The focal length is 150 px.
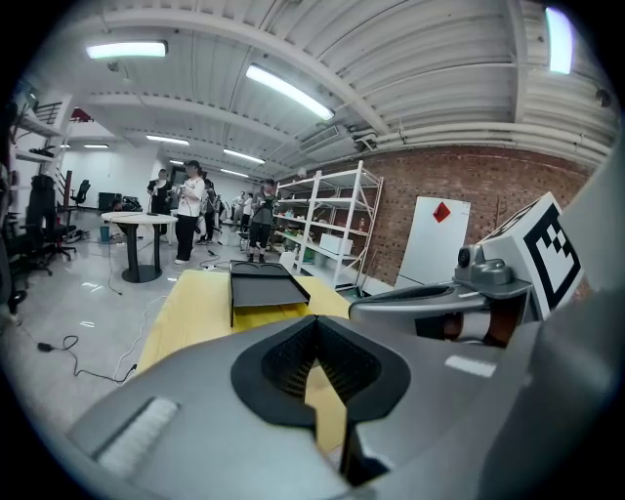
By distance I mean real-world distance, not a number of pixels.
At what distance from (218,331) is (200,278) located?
31.04 inches

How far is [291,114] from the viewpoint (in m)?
5.90

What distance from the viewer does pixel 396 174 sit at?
19.042ft

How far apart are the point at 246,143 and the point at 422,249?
42.056 ft

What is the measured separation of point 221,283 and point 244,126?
9279 millimetres

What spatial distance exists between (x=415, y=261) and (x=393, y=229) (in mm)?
2584

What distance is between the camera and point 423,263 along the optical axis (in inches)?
140.16

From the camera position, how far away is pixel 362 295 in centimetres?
657.7

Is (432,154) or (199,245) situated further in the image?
(199,245)

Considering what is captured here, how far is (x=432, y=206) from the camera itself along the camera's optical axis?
339.1 centimetres

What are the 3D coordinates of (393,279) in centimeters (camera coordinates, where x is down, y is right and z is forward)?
(144.0, 326.7, 587.1)

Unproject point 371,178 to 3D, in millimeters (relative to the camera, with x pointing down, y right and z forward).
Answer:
(-2992, 2375, 5906)

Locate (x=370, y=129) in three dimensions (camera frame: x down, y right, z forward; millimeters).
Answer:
(-5395, 2451, 5511)

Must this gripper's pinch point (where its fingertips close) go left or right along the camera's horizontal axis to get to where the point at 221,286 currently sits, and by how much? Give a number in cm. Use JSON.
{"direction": "left", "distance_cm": 95.1}

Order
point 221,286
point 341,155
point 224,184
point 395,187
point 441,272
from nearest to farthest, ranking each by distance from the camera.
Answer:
1. point 221,286
2. point 441,272
3. point 395,187
4. point 341,155
5. point 224,184

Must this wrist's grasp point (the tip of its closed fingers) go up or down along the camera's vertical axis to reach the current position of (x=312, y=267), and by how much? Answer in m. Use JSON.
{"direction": "down", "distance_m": 1.045}

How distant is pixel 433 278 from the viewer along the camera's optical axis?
3.33 metres

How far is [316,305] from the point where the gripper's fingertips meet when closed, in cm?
139.4

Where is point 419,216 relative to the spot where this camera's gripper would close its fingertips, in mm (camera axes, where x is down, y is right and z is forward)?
(-912, 2893, 3553)

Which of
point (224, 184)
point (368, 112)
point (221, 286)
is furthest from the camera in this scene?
point (224, 184)

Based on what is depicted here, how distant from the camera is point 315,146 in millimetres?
7722

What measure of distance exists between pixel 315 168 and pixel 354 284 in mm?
8422

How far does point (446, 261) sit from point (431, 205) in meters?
1.57

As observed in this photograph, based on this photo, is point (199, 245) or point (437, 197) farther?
point (199, 245)

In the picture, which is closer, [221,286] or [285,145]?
[221,286]

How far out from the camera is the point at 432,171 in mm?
4597

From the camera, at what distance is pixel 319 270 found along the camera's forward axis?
7531mm
